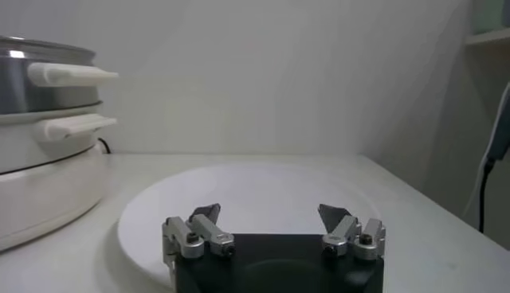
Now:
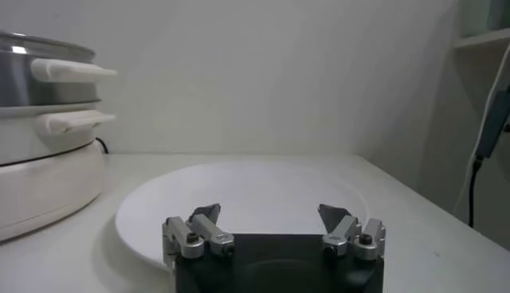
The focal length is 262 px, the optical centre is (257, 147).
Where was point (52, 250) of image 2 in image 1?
[52, 259]
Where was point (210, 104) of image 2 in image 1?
[214, 105]
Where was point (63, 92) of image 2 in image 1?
[62, 97]
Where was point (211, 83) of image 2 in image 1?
[214, 83]
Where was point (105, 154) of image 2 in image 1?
[107, 154]
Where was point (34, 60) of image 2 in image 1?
[32, 65]
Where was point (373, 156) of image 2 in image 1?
[379, 157]
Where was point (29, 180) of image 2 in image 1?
[29, 188]
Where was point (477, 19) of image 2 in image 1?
[490, 15]
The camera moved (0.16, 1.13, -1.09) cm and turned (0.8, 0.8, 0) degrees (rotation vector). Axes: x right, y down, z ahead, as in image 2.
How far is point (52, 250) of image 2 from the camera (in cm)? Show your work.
Match in image 1: (52, 259)
Lens distortion: small
Corrected for the turn = (52, 259) rotated by (-0.8, -0.8, 0) degrees = (45, 265)
Parallax in y = 265 - 250 = 15 px
Pixels from centre = 265 - 147 = 118 px
Depth = (focal length * move down - pixels from centre * move ahead) / parallax = (262 * 1.13 - 118 * (-1.09)) / 15 = (296.06 - (-128.62)) / 15 = 424.68 / 15 = 28.3 cm
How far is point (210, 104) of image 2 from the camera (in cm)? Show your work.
Match in image 1: (214, 105)
Lens distortion: small
Corrected for the turn = (214, 105) rotated by (-0.8, -0.8, 0) degrees = (210, 109)
Parallax in y = 109 - 104 = 5 px, too small to triangulate
Depth ~ 65.6 cm
